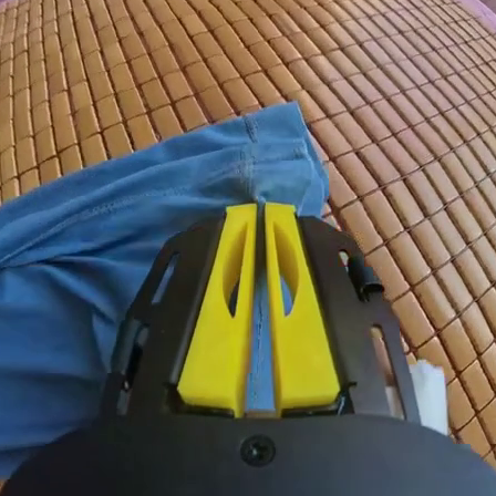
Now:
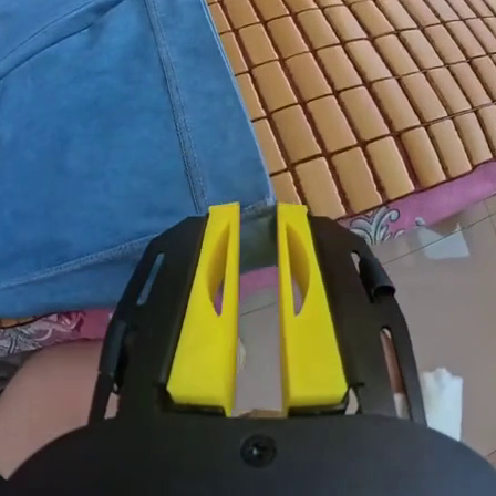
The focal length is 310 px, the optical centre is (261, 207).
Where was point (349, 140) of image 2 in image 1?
[485, 447]
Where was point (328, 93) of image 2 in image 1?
[471, 415]
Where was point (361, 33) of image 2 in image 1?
[490, 336]
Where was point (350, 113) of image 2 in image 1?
[486, 425]
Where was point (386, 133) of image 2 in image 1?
out of view
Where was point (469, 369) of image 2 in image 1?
hidden
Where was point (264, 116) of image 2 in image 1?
hidden
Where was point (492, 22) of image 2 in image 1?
out of view
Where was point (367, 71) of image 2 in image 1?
out of view
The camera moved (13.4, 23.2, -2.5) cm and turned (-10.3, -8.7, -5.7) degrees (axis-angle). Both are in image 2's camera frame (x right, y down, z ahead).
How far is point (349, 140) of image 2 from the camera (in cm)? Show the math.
In image 1: (485, 447)
Lens distortion: too large to triangulate
Depth ≈ 19.9 cm
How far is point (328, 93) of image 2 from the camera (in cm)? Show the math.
In image 1: (471, 415)
Lens distortion: too large to triangulate
Depth ≈ 20.8 cm
